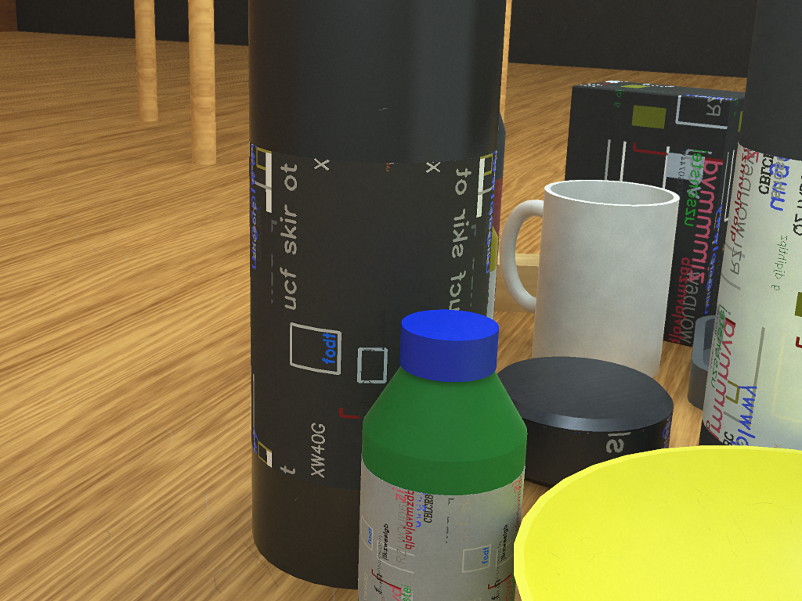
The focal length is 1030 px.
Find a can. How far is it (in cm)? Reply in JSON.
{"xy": [584, 413], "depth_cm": 44.4}
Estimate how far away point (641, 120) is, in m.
0.624
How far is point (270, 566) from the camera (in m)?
0.383
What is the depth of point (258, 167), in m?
0.348
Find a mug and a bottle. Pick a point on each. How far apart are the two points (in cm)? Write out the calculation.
Mug: pixel (597, 270), depth ~ 55.4 cm
Bottle: pixel (442, 469), depth ~ 30.2 cm
Difference across the image ~ 11.5 cm
Depth difference = 55.4 - 30.2 = 25.2 cm
Total distance = sqrt(difference across the image**2 + depth difference**2) = sqrt(11.5**2 + 25.2**2) = 27.7 cm
